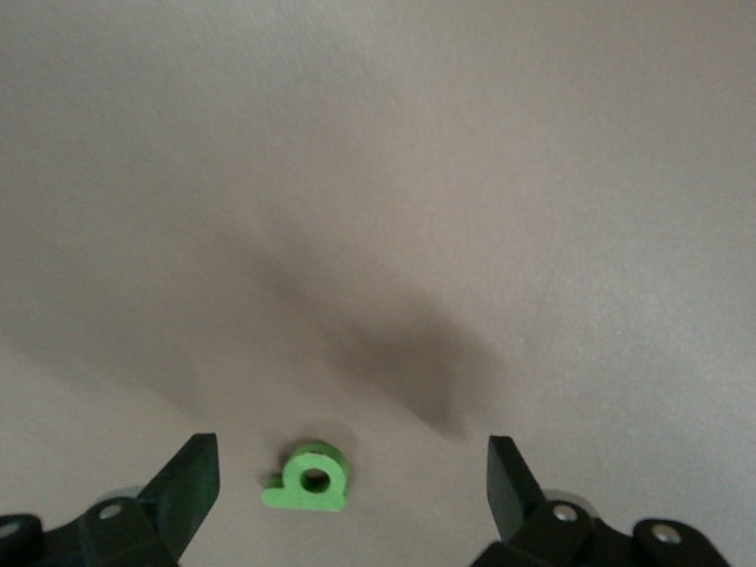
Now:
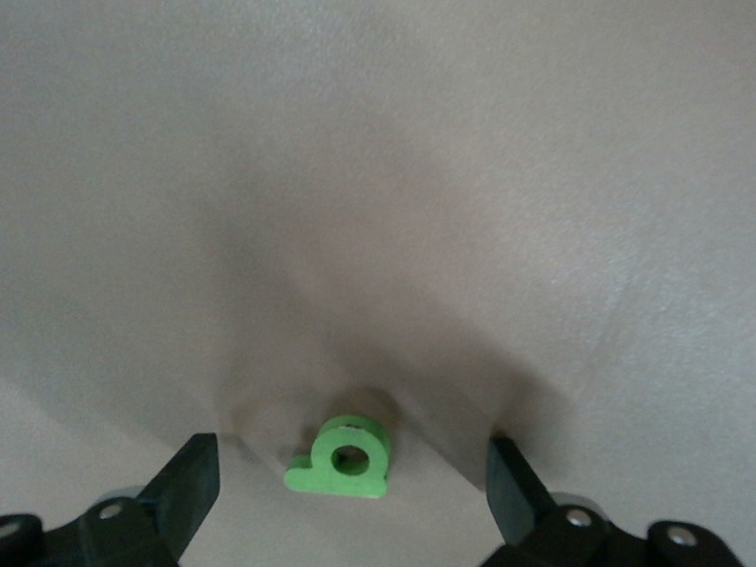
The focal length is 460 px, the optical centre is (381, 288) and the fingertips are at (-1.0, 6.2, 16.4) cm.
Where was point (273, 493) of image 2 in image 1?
[252, 508]
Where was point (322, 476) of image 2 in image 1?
[292, 494]
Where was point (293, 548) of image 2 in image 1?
[270, 556]
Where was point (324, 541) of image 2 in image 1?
[295, 549]
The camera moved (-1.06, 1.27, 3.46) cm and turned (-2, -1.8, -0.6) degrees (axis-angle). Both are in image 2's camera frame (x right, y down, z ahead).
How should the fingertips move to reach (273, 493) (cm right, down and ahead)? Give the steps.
In image 1: (252, 508)
Lens distortion: small
Without the rotation = (252, 508) rotated by (2, 1.8, 0.6) degrees = (267, 486)
Parallax in y = 486 - 493 = -7 px, too small to triangulate
Depth by eye: about 15.2 cm
Right of the camera = (x - centre x) * depth / focal length = (273 - 381) * 15.2 / 460 = -3.6 cm
Down from the camera = (y - centre y) * depth / focal length = (493 - 288) * 15.2 / 460 = 6.8 cm
Offset = (right, down, depth) - fingertips = (-3.6, 6.8, 15.2) - (-1.0, 6.2, 16.4) = (-2.6, 0.6, -1.2) cm
Would closing now pinch that exact spot? maybe
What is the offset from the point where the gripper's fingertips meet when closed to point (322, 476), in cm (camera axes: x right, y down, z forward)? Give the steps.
In image 1: (292, 494)
Lens distortion: small
Without the rotation = (292, 494) rotated by (2, 1.8, 0.6) degrees = (306, 473)
Parallax in x = 306 - 322 = -16 px
Pixels from centre = 306 - 381 = -75 px
Depth = (focal length * move right - pixels from centre * move ahead) / parallax = (460 * (-1.06) - (-75) * 3.46) / (-16) = (-487.6 - (-259.5)) / (-16) = -228.1 / (-16) = 14.3 cm
Right of the camera = (x - centre x) * depth / focal length = (322 - 381) * 14.3 / 460 = -1.8 cm
Down from the camera = (y - centre y) * depth / focal length = (476 - 288) * 14.3 / 460 = 5.8 cm
Offset = (right, down, depth) - fingertips = (-1.8, 5.8, 14.3) - (-1.0, 6.2, 16.4) = (-0.8, -0.4, -2.1) cm
Would closing now pinch that exact spot? yes
